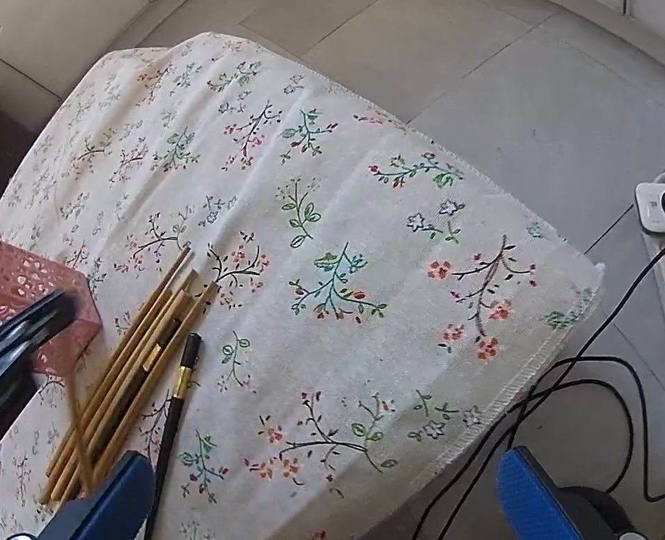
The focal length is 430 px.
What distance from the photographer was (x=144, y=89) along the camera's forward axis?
42.0 centimetres

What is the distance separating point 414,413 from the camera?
0.621 feet

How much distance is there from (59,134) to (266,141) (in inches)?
15.55

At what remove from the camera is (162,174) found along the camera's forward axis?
33.8cm

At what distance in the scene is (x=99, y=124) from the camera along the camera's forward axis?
0.421m

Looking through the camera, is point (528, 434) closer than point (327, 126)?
No

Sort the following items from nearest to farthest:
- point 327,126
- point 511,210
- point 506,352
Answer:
point 506,352
point 511,210
point 327,126

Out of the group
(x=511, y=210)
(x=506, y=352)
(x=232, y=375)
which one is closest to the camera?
(x=506, y=352)

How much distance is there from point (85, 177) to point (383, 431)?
1.346ft

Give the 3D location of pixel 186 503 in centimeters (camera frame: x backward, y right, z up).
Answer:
(-22.4, -9.0, -14.0)

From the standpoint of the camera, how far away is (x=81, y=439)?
277 millimetres

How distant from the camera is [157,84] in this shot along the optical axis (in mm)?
416

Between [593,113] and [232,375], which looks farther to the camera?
[593,113]

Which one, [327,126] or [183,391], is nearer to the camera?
[183,391]

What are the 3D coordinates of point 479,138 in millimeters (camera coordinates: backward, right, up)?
(-533, 193, 180)

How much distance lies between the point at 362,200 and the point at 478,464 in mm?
317

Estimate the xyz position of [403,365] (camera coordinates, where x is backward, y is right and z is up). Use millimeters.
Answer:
(-200, 34, -45)

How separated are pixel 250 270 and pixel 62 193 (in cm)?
31.0

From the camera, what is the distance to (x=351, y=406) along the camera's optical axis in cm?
20.3

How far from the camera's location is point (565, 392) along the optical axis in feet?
1.276

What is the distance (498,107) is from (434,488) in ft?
1.617

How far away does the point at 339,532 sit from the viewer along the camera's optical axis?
0.188 meters

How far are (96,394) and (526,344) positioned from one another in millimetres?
294
